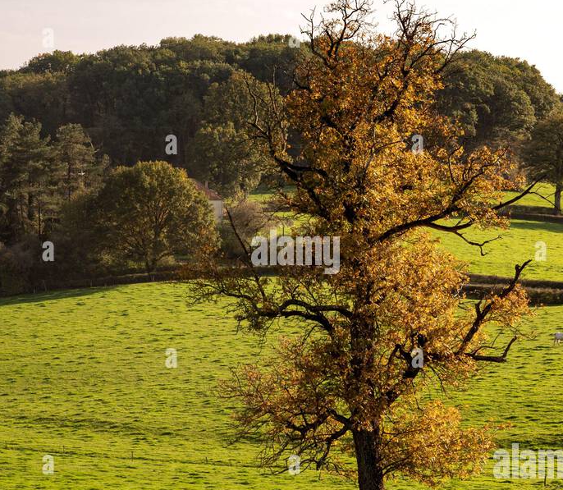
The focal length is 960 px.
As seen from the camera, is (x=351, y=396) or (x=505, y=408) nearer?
(x=351, y=396)

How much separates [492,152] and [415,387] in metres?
6.48

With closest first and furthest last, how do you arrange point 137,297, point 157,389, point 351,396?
point 351,396, point 157,389, point 137,297

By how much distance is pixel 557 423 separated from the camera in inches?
1806

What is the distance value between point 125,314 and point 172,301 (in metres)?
4.59

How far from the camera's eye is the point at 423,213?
23765 mm

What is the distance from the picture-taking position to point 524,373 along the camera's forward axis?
181ft

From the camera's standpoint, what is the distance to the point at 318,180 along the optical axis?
79.0ft

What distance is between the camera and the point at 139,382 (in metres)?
57.9

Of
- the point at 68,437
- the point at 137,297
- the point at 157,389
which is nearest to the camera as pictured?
the point at 68,437

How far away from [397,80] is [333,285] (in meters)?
5.29

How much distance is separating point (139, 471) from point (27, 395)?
62.7 feet

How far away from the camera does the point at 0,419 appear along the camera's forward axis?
51.2 metres

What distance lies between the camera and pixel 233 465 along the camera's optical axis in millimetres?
41564

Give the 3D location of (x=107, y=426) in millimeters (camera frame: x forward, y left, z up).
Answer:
(49591, 8981, -9384)

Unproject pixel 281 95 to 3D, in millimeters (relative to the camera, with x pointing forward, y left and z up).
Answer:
(27751, 8, 4259)

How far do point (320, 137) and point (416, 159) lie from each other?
8.12 ft

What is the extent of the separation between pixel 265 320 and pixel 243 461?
17.9 m

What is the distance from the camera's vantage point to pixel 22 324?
73589 mm

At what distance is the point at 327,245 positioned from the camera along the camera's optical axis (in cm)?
2359

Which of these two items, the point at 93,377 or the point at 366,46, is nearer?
the point at 366,46

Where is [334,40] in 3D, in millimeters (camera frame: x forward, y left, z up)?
(24172, -1318, 5067)

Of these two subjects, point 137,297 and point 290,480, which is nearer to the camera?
point 290,480
